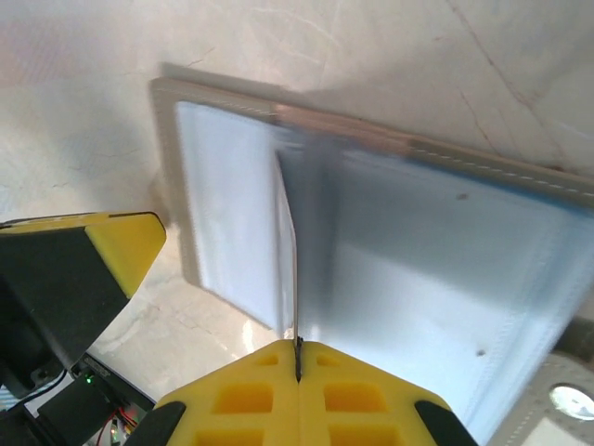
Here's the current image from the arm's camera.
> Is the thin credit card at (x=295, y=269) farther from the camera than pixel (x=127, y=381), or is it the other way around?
pixel (x=127, y=381)
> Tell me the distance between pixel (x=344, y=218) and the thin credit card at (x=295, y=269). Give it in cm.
3.0 centimetres
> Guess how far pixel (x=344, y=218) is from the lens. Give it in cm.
11.8 centimetres
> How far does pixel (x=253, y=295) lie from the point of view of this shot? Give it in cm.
16.5 centimetres
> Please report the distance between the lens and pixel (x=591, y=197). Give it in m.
0.081 metres
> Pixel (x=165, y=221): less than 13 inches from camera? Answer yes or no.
yes
